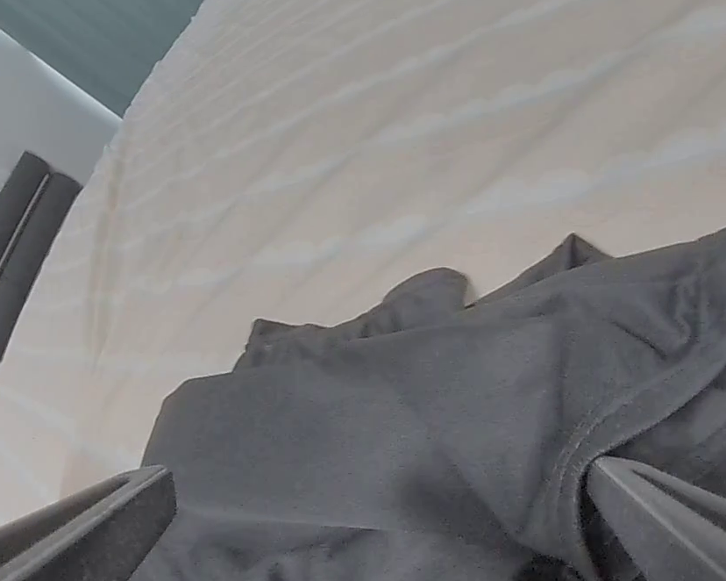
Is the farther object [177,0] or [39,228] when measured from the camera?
[39,228]

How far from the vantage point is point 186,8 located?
1.578 metres

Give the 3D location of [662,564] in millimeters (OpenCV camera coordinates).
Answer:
(51, 48, 64)

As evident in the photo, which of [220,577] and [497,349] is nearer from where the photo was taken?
[497,349]

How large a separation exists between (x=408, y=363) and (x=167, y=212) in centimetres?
40.0

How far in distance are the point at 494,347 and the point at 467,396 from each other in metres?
0.018

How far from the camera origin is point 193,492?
19.4 cm

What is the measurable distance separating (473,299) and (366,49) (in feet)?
0.908

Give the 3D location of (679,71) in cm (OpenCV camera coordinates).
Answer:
(15.2, -10.2, 17.4)

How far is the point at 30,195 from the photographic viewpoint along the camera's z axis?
1.823 metres

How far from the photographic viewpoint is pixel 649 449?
0.104m

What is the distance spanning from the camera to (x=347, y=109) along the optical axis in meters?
0.337

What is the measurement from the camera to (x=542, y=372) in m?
0.135

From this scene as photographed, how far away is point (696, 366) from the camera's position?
10.5 cm

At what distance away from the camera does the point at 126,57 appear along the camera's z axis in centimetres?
182.7

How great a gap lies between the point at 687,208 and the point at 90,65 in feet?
8.256

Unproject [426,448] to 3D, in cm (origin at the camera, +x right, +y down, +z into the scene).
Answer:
(1.9, 4.9, 13.6)

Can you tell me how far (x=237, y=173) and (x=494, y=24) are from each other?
0.257 m

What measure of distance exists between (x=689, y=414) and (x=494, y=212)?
0.132m

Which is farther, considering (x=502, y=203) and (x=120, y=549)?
(x=502, y=203)

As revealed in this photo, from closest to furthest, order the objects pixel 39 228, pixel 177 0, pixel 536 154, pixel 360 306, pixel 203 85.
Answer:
pixel 536 154, pixel 360 306, pixel 203 85, pixel 177 0, pixel 39 228

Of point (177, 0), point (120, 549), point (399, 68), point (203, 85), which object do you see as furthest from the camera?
point (177, 0)

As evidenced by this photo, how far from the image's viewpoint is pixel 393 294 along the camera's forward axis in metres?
0.219
